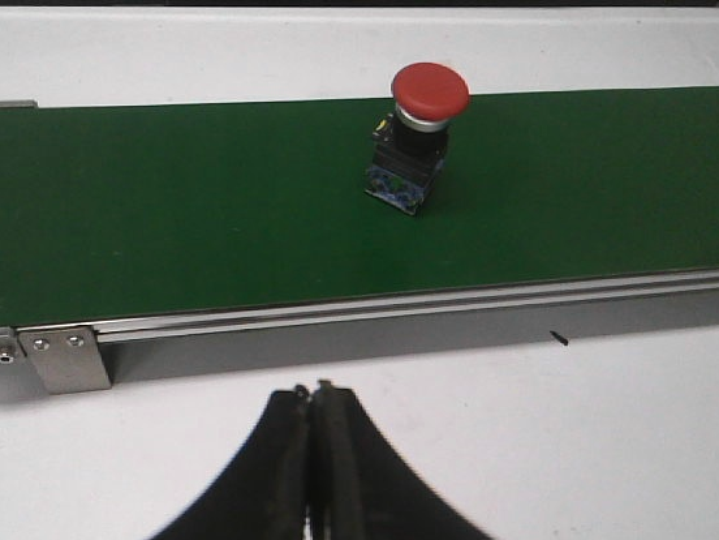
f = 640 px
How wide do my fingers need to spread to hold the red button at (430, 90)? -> 36 millimeters.
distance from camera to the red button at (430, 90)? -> 306 millimeters.
